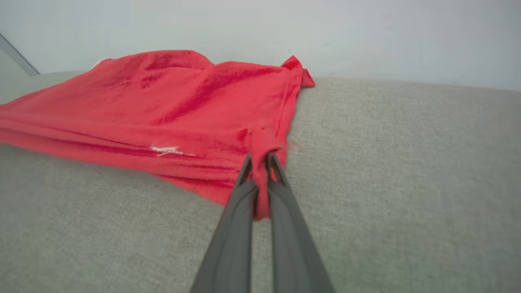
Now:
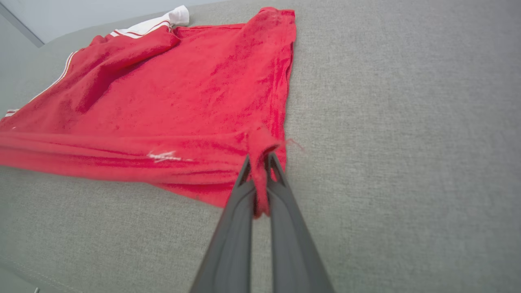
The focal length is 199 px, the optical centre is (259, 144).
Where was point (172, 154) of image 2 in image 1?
moved
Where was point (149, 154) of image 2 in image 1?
moved
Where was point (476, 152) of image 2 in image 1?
out of view
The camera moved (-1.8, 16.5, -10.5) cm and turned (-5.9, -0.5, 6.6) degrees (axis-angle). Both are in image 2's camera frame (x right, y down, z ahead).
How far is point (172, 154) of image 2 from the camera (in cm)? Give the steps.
Match in image 1: it moved, so can't triangulate
Estimated depth ~ 17.4 cm
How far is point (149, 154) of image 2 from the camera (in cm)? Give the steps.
Match in image 1: it moved, so can't triangulate
Estimated depth ~ 17.9 cm
